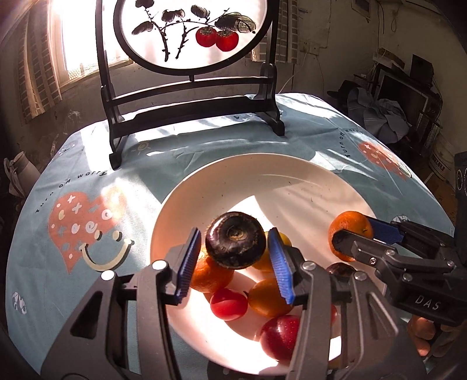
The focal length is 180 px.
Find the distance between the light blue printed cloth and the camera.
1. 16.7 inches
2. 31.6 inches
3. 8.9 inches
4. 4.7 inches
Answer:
3
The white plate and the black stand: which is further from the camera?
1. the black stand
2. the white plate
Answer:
1
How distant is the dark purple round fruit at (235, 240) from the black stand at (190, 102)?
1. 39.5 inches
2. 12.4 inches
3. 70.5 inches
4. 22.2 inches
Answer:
2
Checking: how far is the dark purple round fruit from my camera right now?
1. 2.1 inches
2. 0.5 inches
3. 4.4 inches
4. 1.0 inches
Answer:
3
